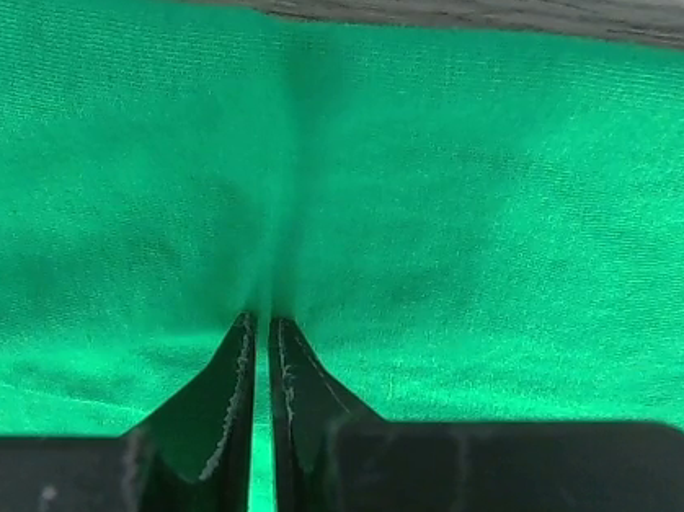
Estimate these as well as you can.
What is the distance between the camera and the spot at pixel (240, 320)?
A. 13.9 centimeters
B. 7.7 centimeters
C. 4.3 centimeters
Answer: A
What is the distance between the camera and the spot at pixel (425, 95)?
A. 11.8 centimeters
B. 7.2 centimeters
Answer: A
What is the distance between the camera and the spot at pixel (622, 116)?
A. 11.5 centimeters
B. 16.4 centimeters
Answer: A
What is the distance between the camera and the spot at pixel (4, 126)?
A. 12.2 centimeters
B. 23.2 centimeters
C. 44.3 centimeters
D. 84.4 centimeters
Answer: A
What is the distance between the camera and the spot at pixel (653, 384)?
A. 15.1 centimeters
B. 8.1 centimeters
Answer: A
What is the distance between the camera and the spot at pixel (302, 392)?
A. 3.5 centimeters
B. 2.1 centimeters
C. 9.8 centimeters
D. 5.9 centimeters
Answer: C
